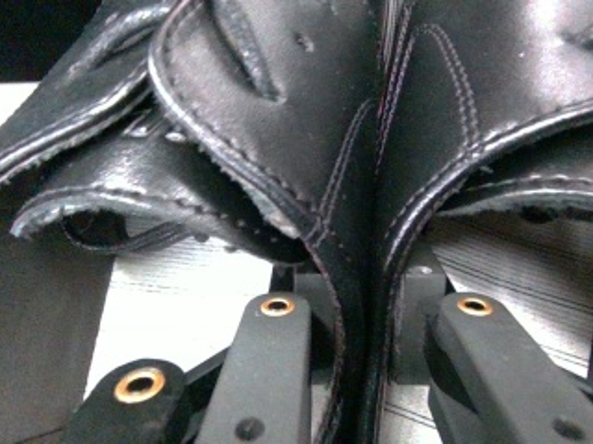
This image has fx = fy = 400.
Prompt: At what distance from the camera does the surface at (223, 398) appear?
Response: 5.5 cm

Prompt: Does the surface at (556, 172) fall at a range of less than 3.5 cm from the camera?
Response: Nope

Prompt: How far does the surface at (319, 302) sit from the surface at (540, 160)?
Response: 4.8 cm

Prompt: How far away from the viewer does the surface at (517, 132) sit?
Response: 6.3 cm

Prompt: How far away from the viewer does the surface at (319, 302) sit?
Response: 8.2 cm

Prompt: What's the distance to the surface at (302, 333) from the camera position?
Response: 6.7 cm

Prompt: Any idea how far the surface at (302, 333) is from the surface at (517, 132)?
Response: 4.8 cm

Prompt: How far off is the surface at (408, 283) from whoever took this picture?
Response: 7.9 cm

